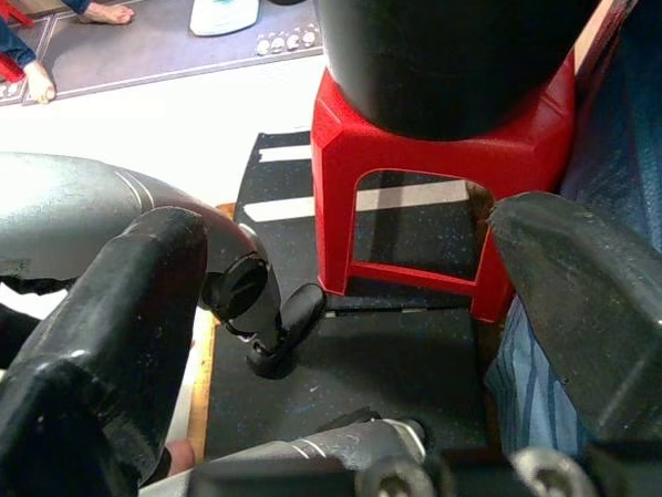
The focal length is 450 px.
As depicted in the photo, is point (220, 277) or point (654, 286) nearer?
point (654, 286)

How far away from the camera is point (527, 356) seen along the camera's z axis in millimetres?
487

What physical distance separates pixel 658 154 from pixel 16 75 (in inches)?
79.70

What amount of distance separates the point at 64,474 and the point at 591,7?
0.41 m

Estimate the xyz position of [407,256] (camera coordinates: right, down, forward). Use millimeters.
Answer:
(148, 15, 866)

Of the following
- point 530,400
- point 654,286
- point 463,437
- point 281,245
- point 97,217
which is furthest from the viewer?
point 281,245

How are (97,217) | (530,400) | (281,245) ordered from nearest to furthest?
(97,217)
(530,400)
(281,245)

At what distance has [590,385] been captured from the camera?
0.243 ft

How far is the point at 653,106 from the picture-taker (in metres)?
0.28

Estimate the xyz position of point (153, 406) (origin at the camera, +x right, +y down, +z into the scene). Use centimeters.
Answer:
(-2.7, 2.4, 6.8)

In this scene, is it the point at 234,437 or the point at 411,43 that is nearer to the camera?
the point at 411,43

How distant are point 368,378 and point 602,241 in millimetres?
747

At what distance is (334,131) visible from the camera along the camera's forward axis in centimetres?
48.9

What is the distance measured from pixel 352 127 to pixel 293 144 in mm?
592

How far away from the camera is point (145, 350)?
65 millimetres

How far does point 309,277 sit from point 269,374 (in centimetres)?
20.1

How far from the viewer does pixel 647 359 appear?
0.06 meters

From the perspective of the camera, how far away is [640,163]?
28.6 cm

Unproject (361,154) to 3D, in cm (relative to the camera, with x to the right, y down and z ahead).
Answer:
(3.4, -10.8, 50.7)

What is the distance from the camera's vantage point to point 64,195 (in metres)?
0.28

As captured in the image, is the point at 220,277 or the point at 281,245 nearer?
the point at 220,277

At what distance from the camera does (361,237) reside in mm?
905

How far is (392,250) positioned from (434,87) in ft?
1.73
